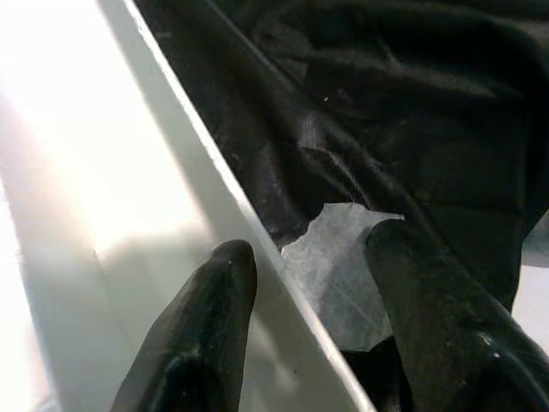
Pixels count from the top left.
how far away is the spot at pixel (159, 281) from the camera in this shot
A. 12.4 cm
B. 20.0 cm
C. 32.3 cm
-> A.
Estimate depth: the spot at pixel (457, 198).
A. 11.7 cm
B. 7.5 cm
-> A.
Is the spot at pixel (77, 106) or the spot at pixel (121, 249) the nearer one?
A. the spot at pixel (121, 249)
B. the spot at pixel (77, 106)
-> A.
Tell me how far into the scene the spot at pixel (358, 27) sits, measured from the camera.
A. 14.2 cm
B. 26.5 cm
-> A.
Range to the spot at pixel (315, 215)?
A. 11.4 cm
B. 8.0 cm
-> A.
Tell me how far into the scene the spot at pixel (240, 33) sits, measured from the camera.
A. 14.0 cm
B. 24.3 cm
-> A.
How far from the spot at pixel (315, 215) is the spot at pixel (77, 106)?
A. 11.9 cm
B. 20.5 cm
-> A.
